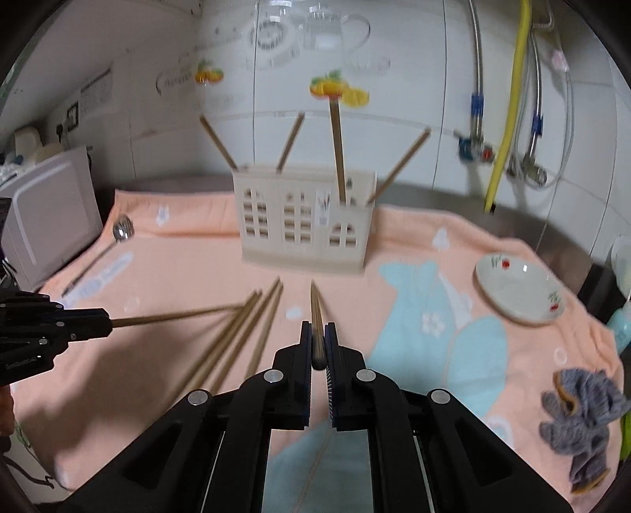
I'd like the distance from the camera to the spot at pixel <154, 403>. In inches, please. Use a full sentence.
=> The distance from the camera to the spot at pixel <154, 403> is 6.6 in.
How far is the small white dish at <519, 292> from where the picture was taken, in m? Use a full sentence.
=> The estimated depth of the small white dish at <519, 292> from the camera is 0.302 m.
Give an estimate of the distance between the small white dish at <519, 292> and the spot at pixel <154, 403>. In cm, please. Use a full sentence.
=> Measured point to point, the small white dish at <519, 292> and the spot at pixel <154, 403> are 52.6 cm apart.
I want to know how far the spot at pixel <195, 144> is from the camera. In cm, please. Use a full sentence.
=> Measured from the camera, the spot at pixel <195, 144> is 39.9 cm away.
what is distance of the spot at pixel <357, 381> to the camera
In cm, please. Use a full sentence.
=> In this image, the depth of the spot at pixel <357, 381> is roughly 7.5 cm.
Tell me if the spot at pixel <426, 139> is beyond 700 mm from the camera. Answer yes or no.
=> no
